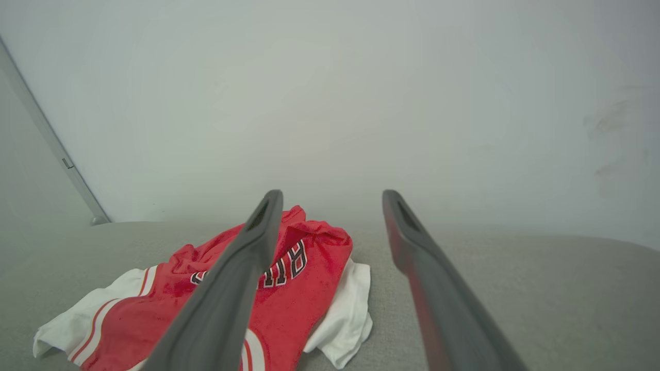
Q: What's the depth of the spot at (103, 216) in this frame? Use centimetres.
A: about 88.1 centimeters
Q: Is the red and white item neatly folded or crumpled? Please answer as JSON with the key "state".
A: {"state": "crumpled"}
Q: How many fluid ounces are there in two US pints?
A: 32 US fluid ounces
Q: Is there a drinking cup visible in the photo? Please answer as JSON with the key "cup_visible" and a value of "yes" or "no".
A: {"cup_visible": "no"}
Q: Depth of the garment @ (292, 301) from the viewer? Use centimetres.
A: about 27.7 centimeters
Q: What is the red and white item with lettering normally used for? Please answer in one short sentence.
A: It is normally worn as clothing on the body.
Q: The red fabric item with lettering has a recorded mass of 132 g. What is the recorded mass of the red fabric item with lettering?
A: 132 g
Q: What is the distance between the camera and the spot at (600, 163)? Use centimetres.
A: about 43.4 centimeters
Q: Work out how far the spot at (111, 68) is from the camera's viewpoint. Use centimetres.
A: about 59.2 centimeters
